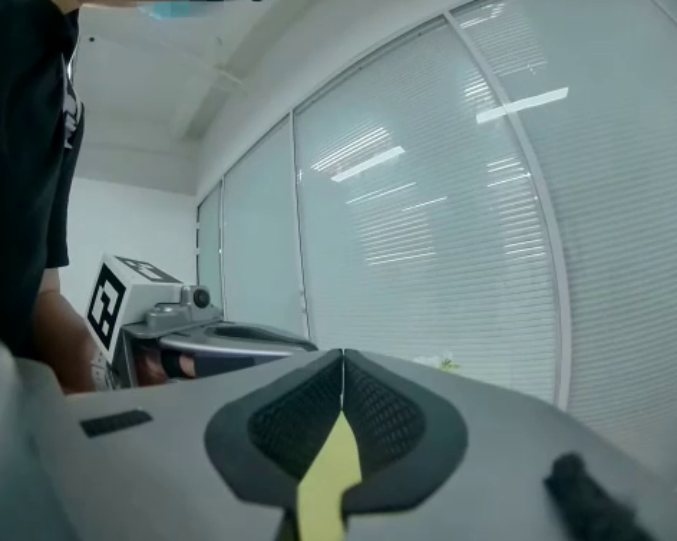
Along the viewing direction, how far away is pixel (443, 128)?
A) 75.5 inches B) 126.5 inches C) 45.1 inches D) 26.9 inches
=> D)
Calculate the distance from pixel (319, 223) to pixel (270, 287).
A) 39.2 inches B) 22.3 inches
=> B)
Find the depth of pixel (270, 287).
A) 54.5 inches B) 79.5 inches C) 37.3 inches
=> A)
